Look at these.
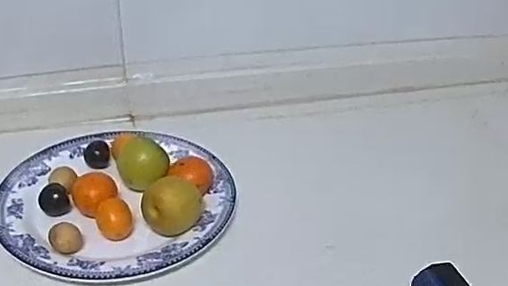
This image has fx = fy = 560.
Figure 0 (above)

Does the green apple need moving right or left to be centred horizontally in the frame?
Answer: Right
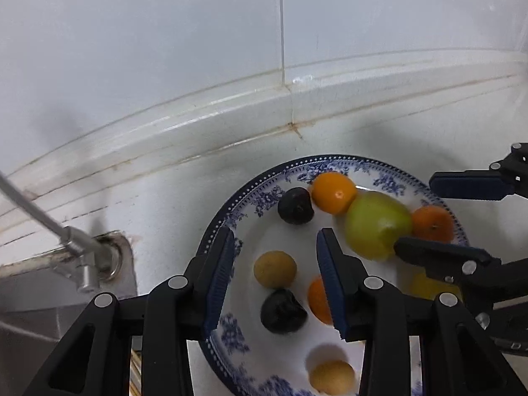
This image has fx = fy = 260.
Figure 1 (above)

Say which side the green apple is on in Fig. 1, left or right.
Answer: Right
